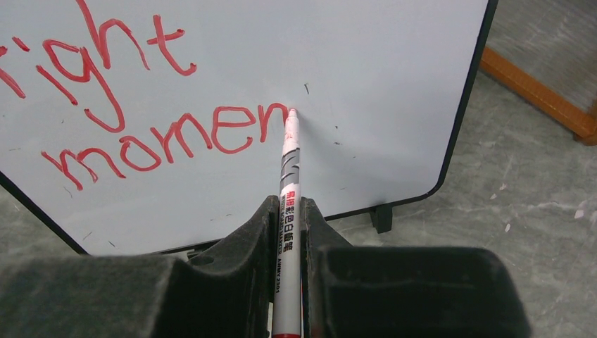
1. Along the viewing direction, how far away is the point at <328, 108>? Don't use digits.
Eighteen centimetres
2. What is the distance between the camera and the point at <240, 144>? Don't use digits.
Nineteen centimetres
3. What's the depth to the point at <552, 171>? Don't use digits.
Thirty centimetres
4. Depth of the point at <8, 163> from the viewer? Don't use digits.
Eighteen centimetres
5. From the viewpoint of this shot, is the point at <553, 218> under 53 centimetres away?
Yes
